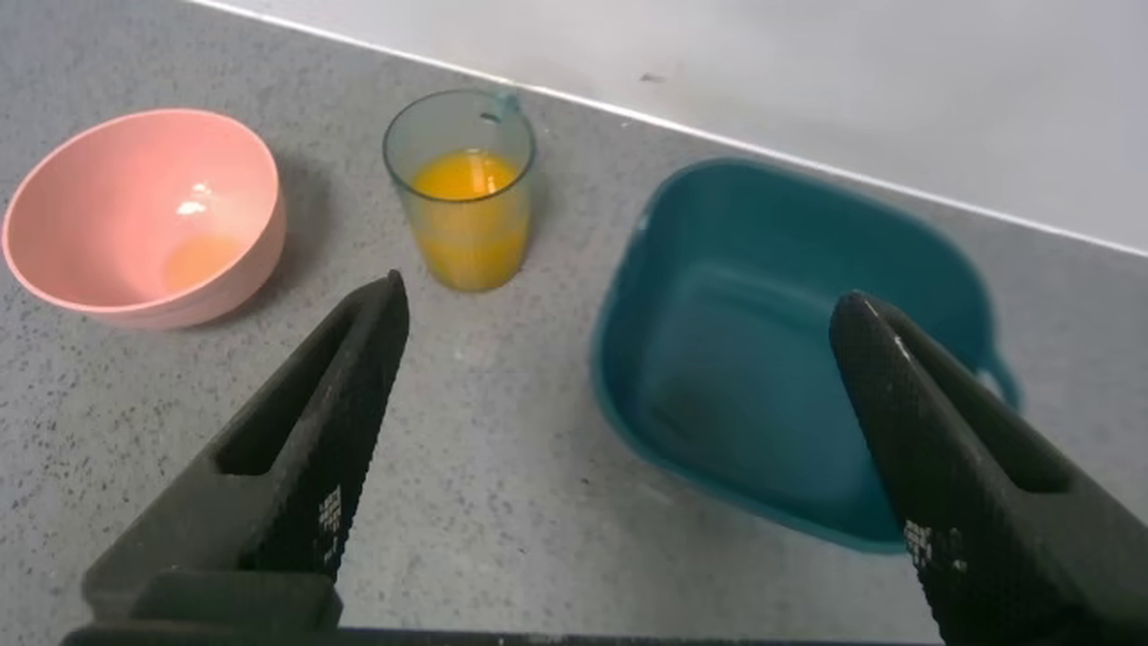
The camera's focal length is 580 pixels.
Q1. Tap the cup on its right side, camera view. Does the cup end up closer or farther, relative to the liquid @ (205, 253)?
A1. Closer

Q2. If the image were wrongly displayed as its mirror image, which way would one look from the liquid to find the cup, right or left?
A2. Left

Q3. In a Cartesian frame with y pointing up over the image, would subtracting the y of the cup from the y of the liquid give a negative or positive number?
A3. Negative

